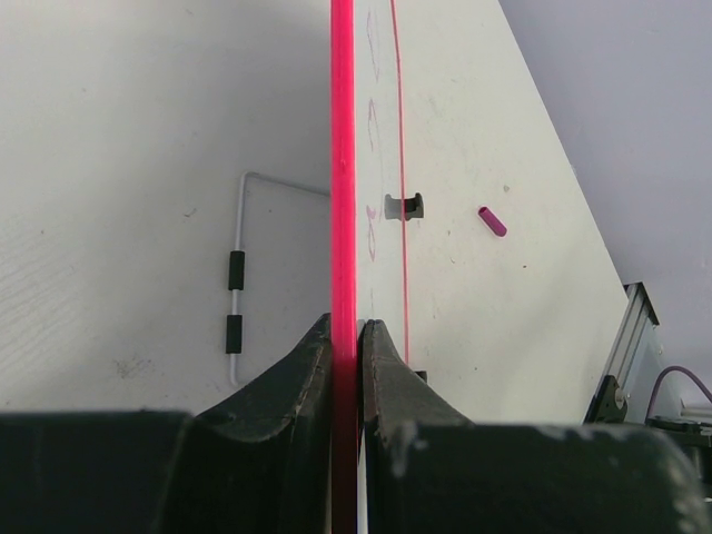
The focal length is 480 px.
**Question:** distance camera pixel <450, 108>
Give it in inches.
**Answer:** Close to 20.6 in.

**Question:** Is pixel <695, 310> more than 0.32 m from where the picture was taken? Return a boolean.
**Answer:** True

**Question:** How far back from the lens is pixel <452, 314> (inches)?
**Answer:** About 18.8 in from the camera.

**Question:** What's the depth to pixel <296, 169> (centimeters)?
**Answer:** The depth is 37.8 cm.

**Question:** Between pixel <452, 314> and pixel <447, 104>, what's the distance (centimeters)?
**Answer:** Around 22.9 cm.

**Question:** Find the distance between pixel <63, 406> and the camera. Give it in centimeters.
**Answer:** Estimated at 25.8 cm.

